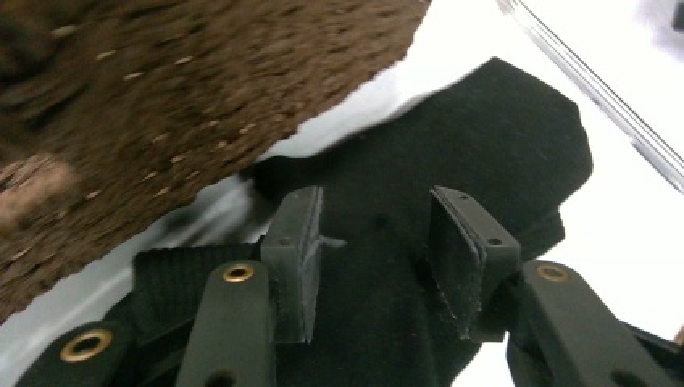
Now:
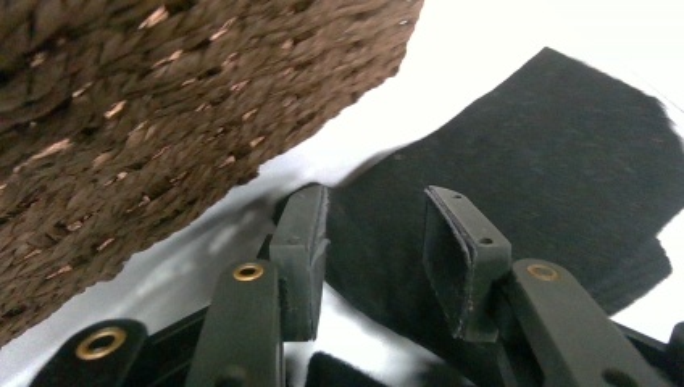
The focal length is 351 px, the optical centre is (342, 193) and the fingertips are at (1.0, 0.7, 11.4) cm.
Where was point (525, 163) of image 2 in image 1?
[467, 141]
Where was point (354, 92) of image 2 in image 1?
[370, 71]
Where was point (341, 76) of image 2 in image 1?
[365, 58]
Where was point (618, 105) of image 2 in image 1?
[546, 106]
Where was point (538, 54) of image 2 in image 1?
[487, 62]
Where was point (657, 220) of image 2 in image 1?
[558, 197]
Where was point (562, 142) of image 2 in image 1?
[498, 129]
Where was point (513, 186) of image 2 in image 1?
[458, 157]
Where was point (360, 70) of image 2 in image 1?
[379, 54]
